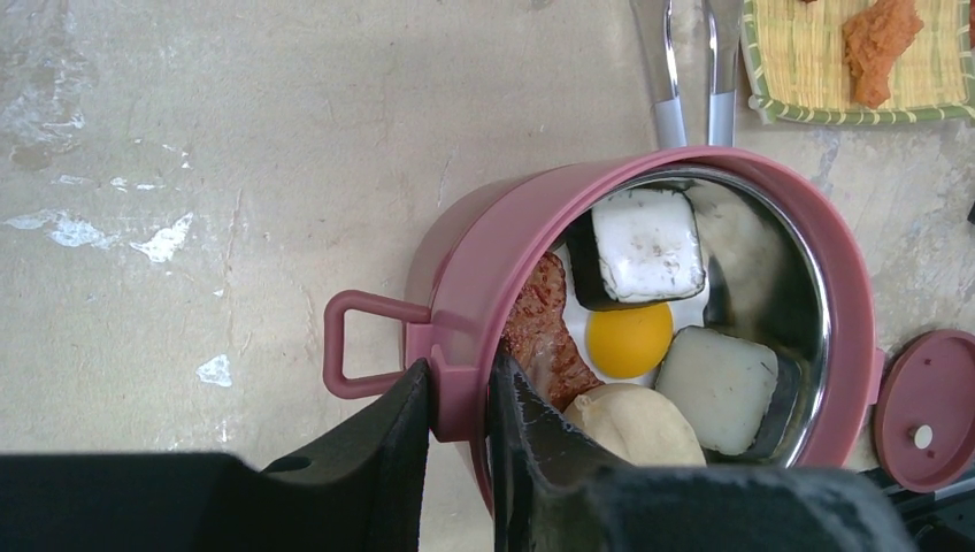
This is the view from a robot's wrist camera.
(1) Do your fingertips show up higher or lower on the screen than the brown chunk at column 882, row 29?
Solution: lower
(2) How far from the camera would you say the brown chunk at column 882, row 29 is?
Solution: roughly 31.9 cm
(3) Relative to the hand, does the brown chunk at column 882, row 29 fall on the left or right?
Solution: right
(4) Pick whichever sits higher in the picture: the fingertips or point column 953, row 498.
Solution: the fingertips
